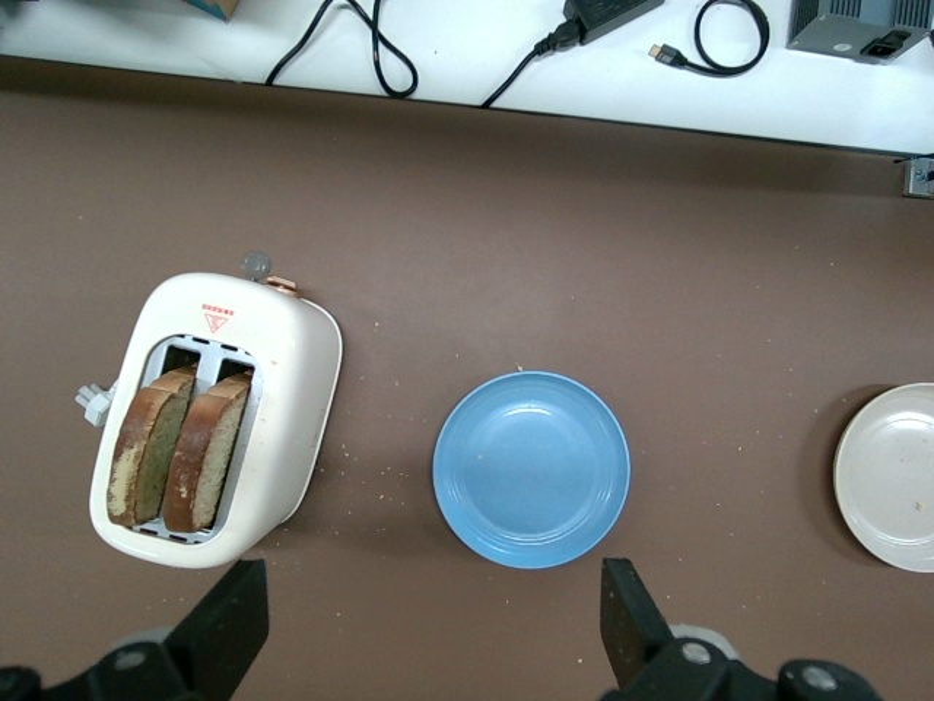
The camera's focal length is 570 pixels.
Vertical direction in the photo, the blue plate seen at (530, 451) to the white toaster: up.
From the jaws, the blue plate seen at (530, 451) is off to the right as seen in the photo.
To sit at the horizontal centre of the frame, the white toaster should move right.
